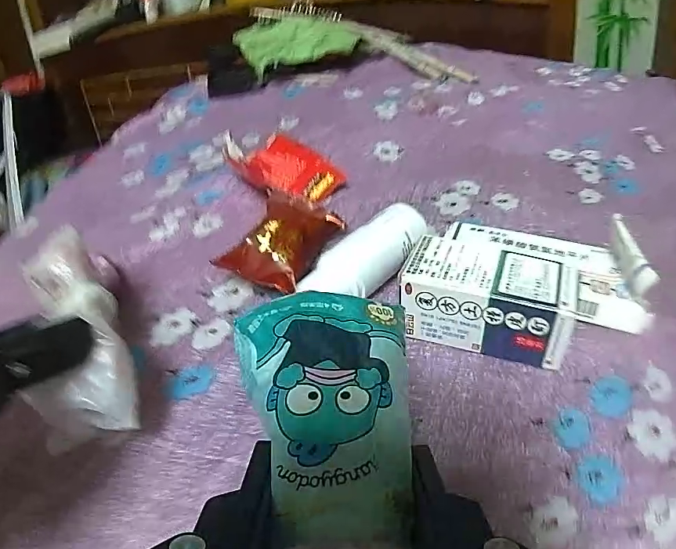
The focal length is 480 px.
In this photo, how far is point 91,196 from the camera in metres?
0.384

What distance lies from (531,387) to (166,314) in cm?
18.9

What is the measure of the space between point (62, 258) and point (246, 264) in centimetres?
9.3

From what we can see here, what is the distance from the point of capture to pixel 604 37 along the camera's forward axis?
80.3cm

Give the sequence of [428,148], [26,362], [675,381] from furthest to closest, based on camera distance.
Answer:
[428,148] → [675,381] → [26,362]

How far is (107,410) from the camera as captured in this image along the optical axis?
0.524 feet

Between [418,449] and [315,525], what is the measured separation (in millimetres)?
31

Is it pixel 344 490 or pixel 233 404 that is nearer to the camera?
pixel 344 490

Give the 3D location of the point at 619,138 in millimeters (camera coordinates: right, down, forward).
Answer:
(271, -140, 397)

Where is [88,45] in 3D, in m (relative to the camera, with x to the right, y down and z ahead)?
(-0.601, -0.578, 0.967)

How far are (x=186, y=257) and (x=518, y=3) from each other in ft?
2.432

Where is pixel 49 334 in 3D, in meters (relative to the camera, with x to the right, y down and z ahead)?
(-0.103, 0.019, 0.148)

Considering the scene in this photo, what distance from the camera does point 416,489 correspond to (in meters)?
0.093

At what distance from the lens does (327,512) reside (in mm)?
89

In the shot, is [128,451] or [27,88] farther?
[27,88]

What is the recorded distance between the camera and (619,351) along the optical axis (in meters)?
0.200

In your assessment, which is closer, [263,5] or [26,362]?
[26,362]

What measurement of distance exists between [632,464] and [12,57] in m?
1.670

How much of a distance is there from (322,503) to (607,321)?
185 mm

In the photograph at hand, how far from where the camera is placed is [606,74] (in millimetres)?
583

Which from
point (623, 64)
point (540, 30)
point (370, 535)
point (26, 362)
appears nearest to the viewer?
point (370, 535)

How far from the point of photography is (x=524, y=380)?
0.194 meters

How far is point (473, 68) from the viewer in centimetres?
57.2
